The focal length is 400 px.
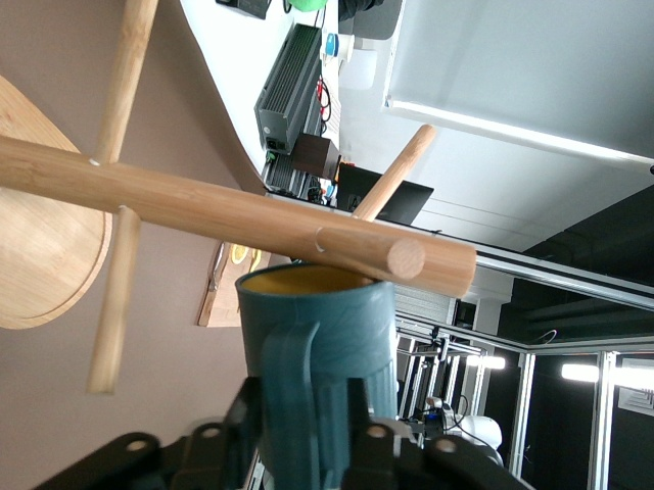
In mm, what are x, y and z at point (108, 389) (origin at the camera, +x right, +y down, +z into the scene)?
(-82, 52, 146)

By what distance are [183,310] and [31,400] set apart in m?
0.275

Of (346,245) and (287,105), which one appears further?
(287,105)

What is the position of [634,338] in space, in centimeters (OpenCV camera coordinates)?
(94.6, 27.8, 122.3)

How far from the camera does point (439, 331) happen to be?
1.901m

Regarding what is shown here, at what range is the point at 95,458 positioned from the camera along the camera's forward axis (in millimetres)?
102

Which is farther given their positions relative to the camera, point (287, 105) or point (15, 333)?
point (287, 105)

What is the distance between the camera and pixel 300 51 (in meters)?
0.771

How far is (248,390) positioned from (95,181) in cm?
11.5

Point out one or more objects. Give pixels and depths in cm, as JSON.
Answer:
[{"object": "cup", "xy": [318, 351], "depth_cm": 15.7}]

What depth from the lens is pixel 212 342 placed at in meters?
0.781

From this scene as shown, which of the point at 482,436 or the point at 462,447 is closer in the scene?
the point at 462,447

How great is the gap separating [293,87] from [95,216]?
497 mm

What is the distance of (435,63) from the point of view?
2819 mm

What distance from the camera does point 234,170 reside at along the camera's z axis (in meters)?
0.672

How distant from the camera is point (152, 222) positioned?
179mm

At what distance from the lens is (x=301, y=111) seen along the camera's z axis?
0.818 m

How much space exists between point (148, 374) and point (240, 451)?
48.4cm
